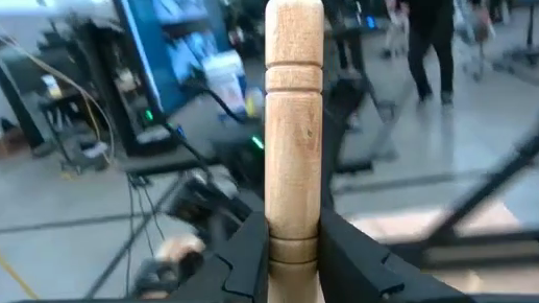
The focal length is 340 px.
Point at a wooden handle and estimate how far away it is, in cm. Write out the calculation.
Location: (293, 13)
Opposite edges: (266, 154), (320, 154)
Span in pixels = 320 - 266 = 54 px
Actual span ≈ 1.5 cm
Distance from the camera = focal length × actual span / span in pixels = 340 × 1.5 / 54 = 9.4 cm
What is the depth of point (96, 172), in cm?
403.5
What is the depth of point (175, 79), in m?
0.886
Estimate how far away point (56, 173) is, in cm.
435.3
